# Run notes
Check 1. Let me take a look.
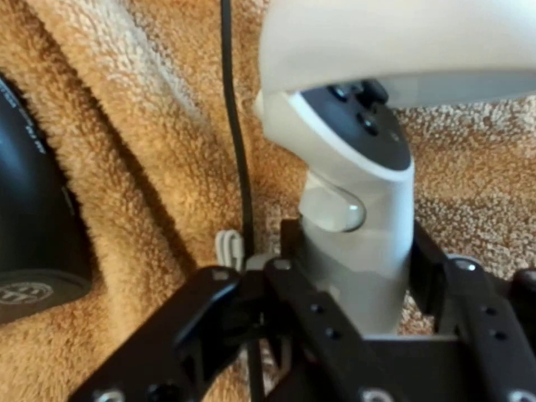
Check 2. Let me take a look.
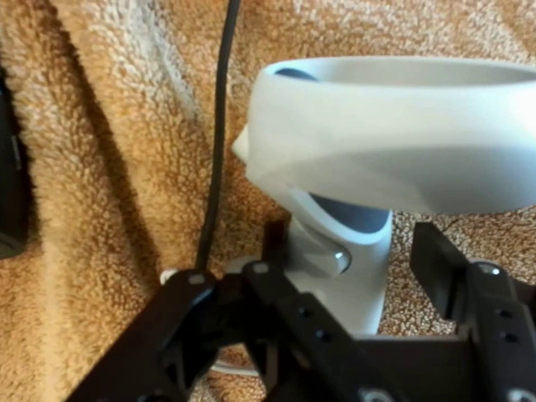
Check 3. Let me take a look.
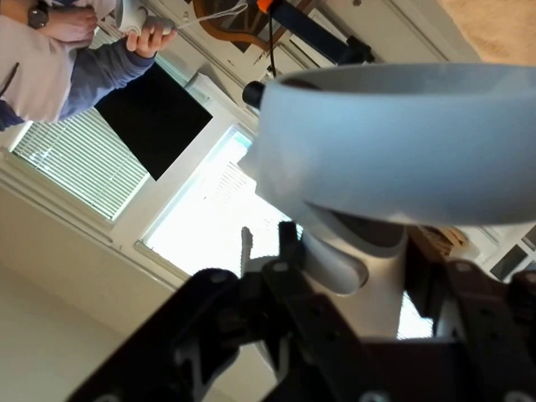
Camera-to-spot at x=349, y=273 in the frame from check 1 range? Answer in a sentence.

The depth of the spot at x=349, y=273 in the frame from check 1 is 13.9cm.

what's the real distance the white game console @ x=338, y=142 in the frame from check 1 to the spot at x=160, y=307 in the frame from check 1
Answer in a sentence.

The spot at x=160, y=307 in the frame from check 1 lies at a distance from the white game console @ x=338, y=142 in the frame from check 1 of about 6.6cm.

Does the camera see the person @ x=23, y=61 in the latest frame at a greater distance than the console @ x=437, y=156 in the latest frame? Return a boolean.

true

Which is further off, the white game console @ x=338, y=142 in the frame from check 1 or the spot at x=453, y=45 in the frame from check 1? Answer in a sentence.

Comparing the white game console @ x=338, y=142 in the frame from check 1 with the spot at x=453, y=45 in the frame from check 1, the object at greater depth is the white game console @ x=338, y=142 in the frame from check 1.

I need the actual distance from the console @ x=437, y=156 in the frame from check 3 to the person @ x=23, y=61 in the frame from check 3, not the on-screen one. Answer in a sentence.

The distance from the console @ x=437, y=156 in the frame from check 3 to the person @ x=23, y=61 in the frame from check 3 is 106.3cm.

